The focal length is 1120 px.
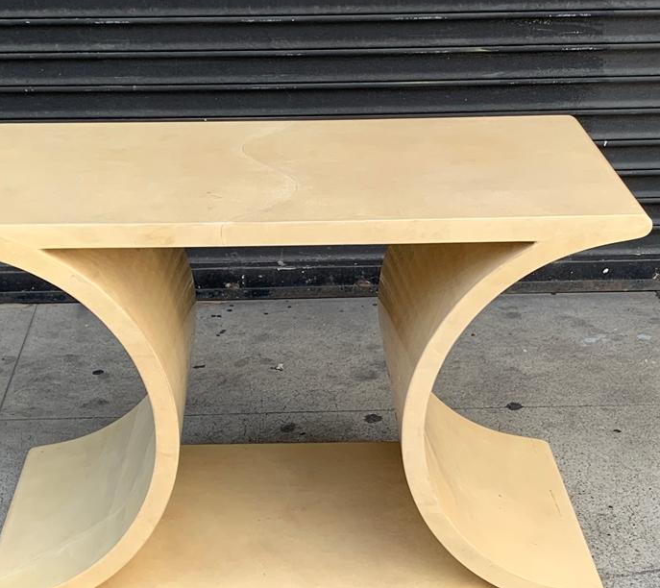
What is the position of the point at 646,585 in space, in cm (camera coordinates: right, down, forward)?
(81, 74, 286)

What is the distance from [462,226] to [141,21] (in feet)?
7.17

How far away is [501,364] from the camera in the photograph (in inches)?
157

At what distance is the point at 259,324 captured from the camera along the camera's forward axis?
169 inches

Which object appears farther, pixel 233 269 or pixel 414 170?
pixel 233 269

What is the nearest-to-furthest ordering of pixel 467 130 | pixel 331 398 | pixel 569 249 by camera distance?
pixel 569 249
pixel 467 130
pixel 331 398

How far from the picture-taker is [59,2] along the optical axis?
4.12m

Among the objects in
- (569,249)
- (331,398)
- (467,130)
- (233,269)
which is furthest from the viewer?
(233,269)

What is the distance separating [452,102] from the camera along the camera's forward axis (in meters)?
4.36

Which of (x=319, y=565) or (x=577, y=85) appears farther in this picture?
(x=577, y=85)

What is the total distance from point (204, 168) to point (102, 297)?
0.47 meters

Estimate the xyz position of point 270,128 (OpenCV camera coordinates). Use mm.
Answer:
(-165, -457, 3096)

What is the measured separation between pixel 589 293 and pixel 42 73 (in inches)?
91.2

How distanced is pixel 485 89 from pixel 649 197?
0.80 meters

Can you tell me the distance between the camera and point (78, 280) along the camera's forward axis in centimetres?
241

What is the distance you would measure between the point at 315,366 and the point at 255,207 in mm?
1563

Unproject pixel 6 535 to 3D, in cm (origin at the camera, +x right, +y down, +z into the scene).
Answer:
(-87, 65, 294)

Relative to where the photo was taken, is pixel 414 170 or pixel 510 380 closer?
pixel 414 170

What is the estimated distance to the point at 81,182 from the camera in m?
2.63

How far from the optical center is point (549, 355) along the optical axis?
405 centimetres

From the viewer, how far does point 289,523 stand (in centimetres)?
297

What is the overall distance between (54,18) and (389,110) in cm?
131

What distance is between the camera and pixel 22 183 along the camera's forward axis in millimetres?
2620
